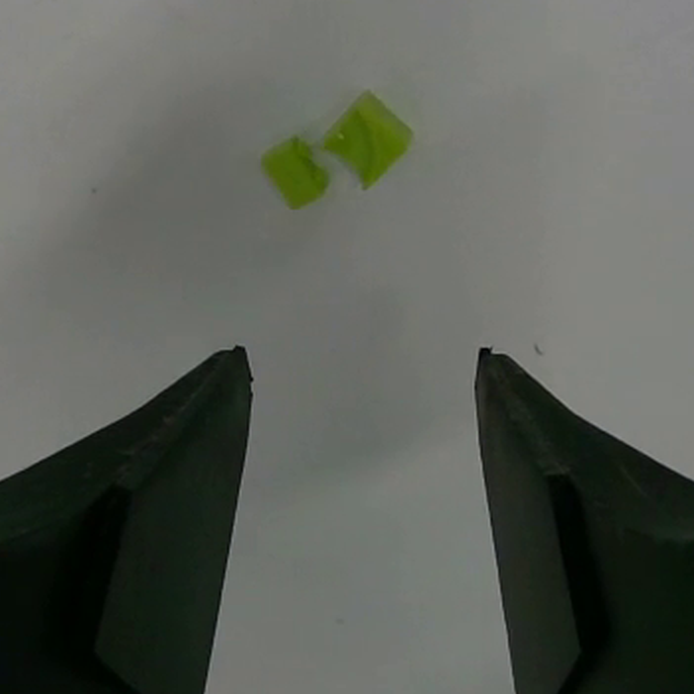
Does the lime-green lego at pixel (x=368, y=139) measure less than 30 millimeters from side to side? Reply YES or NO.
YES

